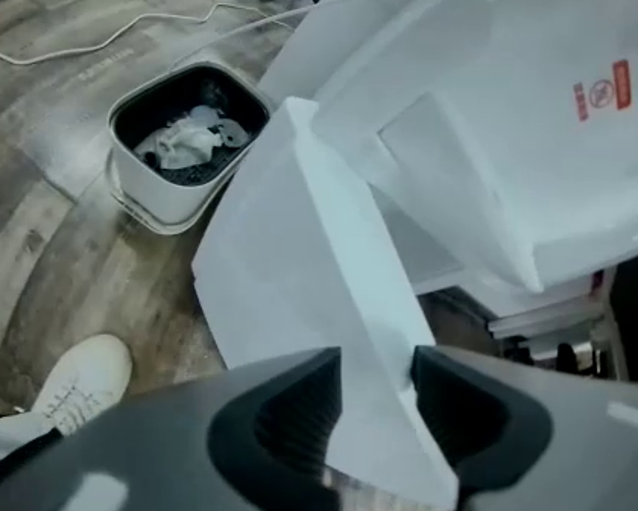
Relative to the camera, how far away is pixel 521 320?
3.048 feet

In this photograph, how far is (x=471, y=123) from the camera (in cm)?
10.6

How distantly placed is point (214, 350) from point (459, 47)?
481mm

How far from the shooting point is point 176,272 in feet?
1.320

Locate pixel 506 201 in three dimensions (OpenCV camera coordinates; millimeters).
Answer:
(150, -42, 143)

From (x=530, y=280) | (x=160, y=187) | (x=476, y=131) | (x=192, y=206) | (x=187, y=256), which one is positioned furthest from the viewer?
(x=187, y=256)

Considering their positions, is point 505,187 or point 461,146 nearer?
point 461,146

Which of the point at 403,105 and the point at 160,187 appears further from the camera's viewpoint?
the point at 160,187

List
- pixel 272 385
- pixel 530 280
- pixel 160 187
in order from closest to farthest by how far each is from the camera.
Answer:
pixel 272 385 → pixel 530 280 → pixel 160 187

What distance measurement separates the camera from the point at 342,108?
0.333ft

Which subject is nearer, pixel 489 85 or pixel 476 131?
pixel 489 85

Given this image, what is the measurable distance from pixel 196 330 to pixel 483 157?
46.8cm

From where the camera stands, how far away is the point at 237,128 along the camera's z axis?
379 mm

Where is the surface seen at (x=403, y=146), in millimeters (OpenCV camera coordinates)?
(41, -55, 101)

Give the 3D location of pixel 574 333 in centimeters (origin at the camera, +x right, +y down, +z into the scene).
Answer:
(143.4, 51.3, 79.8)

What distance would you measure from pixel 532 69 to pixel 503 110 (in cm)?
3.0

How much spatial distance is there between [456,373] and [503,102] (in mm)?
147

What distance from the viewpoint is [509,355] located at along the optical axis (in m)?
1.087

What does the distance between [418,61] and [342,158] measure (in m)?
0.066

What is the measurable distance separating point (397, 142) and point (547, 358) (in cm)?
180.0

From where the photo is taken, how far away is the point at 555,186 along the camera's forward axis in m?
0.115

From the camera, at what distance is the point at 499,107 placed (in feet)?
0.300

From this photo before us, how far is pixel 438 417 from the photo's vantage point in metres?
0.088
